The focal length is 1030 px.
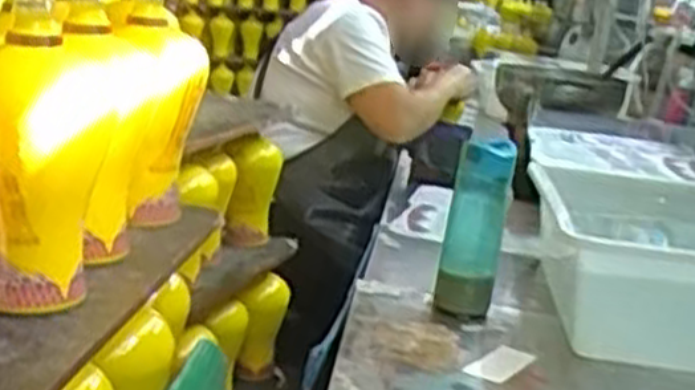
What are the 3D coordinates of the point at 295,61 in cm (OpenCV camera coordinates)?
(-8.7, -22.2, 170.9)

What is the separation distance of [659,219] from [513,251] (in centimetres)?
24.3

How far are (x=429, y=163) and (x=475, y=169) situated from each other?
0.635 metres

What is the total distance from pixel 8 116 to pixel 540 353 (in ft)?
2.270

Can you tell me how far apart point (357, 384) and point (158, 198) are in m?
0.271

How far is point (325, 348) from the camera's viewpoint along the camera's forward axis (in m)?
1.066

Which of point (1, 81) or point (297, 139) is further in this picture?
point (297, 139)

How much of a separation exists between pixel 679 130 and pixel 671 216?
0.669m

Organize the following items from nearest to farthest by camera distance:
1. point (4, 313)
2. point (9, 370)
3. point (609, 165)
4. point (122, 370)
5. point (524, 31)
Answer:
point (9, 370)
point (4, 313)
point (122, 370)
point (609, 165)
point (524, 31)

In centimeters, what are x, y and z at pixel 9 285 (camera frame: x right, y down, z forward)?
(-21.6, 5.8, 66.7)

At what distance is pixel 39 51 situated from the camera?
0.634 meters

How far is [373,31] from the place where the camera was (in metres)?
1.577

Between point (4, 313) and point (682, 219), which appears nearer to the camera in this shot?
point (4, 313)

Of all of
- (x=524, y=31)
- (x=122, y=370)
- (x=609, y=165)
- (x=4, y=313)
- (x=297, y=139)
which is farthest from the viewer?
(x=524, y=31)

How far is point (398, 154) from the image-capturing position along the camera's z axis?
1869 millimetres

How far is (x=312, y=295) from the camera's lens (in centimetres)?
180.6

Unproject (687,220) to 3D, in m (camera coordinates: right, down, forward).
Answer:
(0.442, 0.034, 1.326)

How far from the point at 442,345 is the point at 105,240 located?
0.467 metres

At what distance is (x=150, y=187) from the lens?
87.1 cm

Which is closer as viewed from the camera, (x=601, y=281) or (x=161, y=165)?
(x=161, y=165)

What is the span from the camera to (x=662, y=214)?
1381 millimetres

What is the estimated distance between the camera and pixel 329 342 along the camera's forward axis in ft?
3.606

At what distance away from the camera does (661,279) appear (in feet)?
3.614
